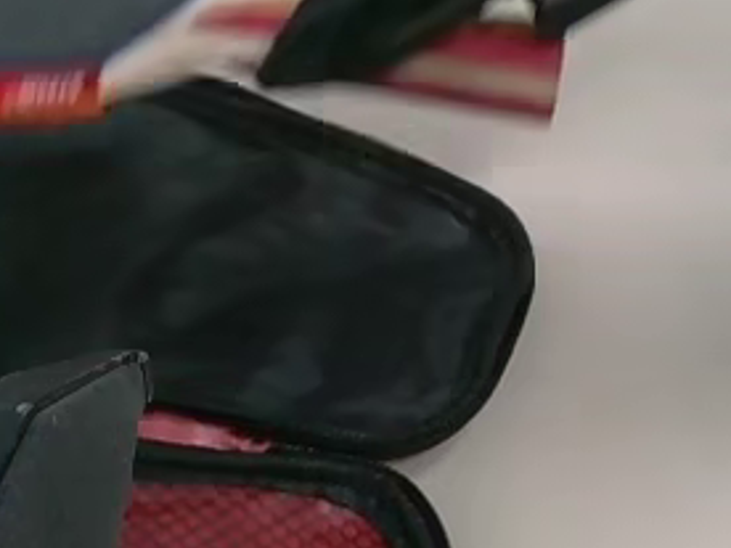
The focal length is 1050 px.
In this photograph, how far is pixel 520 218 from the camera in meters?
0.346

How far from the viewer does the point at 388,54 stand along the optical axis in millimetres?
271

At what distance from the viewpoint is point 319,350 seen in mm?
288

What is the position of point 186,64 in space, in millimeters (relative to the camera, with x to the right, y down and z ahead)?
(-46, -55, 277)

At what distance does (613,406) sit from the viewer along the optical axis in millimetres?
281

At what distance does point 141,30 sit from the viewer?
0.272 meters

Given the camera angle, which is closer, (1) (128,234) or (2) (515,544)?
(2) (515,544)

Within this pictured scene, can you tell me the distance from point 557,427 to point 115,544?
19.9 centimetres

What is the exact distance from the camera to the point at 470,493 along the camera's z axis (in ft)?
0.848

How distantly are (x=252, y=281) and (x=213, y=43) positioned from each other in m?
0.073

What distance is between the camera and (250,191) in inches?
13.84

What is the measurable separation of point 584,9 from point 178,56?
0.104 meters

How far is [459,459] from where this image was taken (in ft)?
0.877

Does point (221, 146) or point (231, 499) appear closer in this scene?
point (231, 499)

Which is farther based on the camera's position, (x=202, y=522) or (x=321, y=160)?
(x=321, y=160)

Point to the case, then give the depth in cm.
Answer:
(131, 252), 33.0 cm

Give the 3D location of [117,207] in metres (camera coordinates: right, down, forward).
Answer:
(-0.081, -0.022, 0.350)

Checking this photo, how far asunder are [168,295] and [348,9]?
0.102 m
